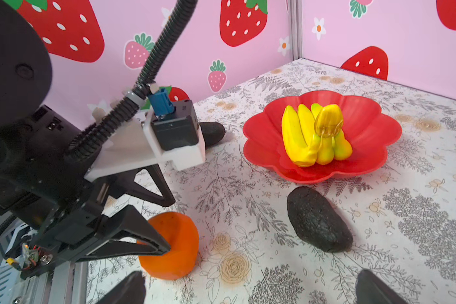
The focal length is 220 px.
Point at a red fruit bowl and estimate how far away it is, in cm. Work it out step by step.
Location: (373, 131)
Endpoints: (243, 150), (397, 121)
Size in the image = sqrt((397 - 243)^2 + (150 - 121)^2) = 157 px
Physical size ≈ 24.9 cm
Distance = focal length * physical size / size in the image = 220 * 24.9 / 157 = 34.9 cm
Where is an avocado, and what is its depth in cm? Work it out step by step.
Location: (319, 226)
Endpoints: (299, 236), (333, 209)
Size in the image = sqrt((333 - 299)^2 + (236 - 209)^2) = 43 px
Physical size ≈ 5.1 cm
Distance = focal length * physical size / size in the image = 220 * 5.1 / 43 = 26.1 cm
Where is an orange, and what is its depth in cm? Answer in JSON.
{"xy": [173, 265], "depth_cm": 22.7}
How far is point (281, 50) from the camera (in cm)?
81.1
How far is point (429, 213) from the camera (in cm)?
27.8
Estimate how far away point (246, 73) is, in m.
0.786
